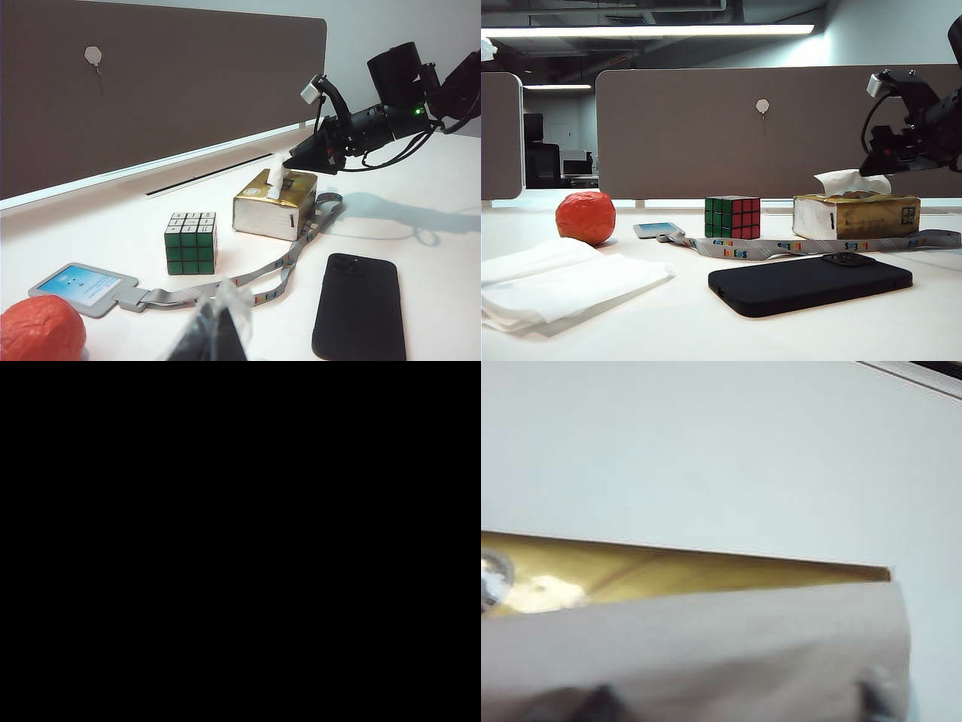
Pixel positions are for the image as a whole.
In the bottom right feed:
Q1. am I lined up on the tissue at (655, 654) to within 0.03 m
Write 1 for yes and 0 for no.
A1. 1

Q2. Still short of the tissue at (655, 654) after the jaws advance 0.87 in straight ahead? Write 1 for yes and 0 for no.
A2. 0

